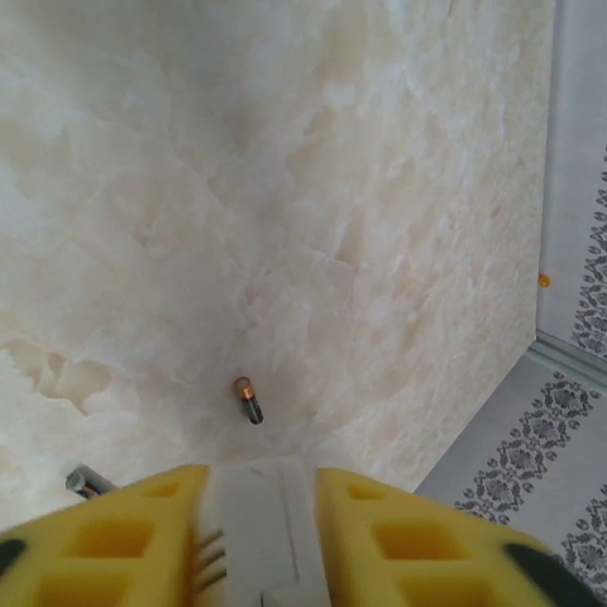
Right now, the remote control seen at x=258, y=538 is 1.0 in from the gripper tips.
